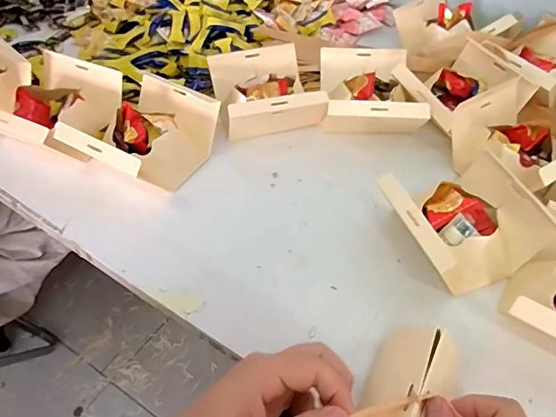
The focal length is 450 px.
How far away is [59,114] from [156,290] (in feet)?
0.870

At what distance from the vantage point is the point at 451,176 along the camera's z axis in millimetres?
562

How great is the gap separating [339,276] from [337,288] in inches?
0.57

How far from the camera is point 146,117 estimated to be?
57.1 centimetres

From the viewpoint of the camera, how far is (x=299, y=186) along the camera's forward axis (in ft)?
1.838

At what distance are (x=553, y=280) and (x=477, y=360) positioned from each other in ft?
0.342

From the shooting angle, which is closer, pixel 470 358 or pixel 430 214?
pixel 470 358

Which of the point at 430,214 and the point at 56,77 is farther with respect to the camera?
the point at 56,77

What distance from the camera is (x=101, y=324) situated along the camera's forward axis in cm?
120.5

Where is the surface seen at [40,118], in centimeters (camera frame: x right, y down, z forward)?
(-29.6, -11.3, 58.5)

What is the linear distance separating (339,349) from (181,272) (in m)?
0.181

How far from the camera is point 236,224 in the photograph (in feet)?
1.689

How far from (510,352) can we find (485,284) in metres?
0.071

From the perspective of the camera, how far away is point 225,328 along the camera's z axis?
1.461 ft

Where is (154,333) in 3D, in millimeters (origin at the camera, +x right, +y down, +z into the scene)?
(-321, 326, 1199)

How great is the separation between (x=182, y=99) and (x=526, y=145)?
44.2cm

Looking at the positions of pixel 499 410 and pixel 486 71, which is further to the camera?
pixel 486 71

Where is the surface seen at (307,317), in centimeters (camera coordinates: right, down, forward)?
(2.9, 10.8, 44.8)

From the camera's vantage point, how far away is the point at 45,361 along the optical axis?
44.64 inches

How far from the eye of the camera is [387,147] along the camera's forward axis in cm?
59.3

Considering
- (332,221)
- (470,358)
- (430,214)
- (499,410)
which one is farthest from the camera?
(332,221)

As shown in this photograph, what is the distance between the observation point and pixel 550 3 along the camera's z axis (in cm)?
69.5

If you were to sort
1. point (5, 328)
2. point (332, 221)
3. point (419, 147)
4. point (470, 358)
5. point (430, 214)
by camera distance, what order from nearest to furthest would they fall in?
point (470, 358) → point (430, 214) → point (332, 221) → point (419, 147) → point (5, 328)
